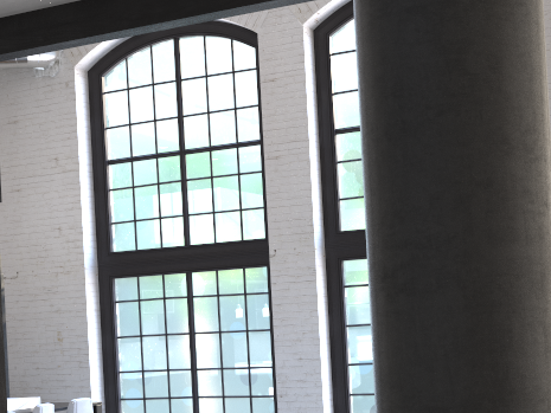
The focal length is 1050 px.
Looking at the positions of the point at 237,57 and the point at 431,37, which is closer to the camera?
the point at 431,37

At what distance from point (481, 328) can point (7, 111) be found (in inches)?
448

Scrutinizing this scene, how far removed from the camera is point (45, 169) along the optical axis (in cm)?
1295

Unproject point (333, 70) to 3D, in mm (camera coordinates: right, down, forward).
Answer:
(638, -1475, 11656)

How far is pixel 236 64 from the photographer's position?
1222 centimetres

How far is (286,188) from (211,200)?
1.17 metres

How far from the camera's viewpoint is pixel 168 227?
491 inches

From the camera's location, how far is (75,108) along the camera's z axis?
12807 millimetres

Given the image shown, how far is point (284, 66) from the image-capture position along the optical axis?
11.6 m

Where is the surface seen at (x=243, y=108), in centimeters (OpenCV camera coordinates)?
(-36, -111, 1212)

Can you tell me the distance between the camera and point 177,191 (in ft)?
40.9

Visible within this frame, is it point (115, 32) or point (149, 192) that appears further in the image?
point (149, 192)

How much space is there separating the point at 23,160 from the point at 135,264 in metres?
1.97

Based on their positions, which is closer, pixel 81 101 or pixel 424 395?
pixel 424 395

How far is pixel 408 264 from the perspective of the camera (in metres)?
2.76

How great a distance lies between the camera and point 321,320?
36.8 ft

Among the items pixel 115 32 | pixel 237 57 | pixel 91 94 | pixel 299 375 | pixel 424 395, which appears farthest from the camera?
pixel 91 94

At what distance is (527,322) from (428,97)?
0.64 m

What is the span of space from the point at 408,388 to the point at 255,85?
376 inches

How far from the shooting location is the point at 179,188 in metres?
12.4

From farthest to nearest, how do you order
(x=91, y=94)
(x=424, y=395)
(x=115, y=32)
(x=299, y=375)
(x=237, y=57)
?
(x=91, y=94) → (x=237, y=57) → (x=299, y=375) → (x=424, y=395) → (x=115, y=32)

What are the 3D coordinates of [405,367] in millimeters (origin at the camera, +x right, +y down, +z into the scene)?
(345, 425, 2745)

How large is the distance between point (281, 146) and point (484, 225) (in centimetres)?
886
